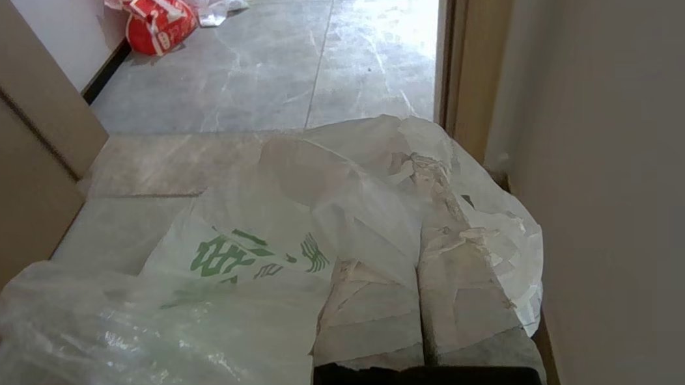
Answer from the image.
Please tell me the depth of point (626, 28) as seen from the camera. Tell me briefly.
Around 44.2 cm.

Looking at this photo, what's the depth of point (518, 32)? Tell me briefly.
About 70.0 cm from the camera.

Length of the straight line joining point (168, 70) and point (626, 28)? Tell me briefly.
~148.0 cm

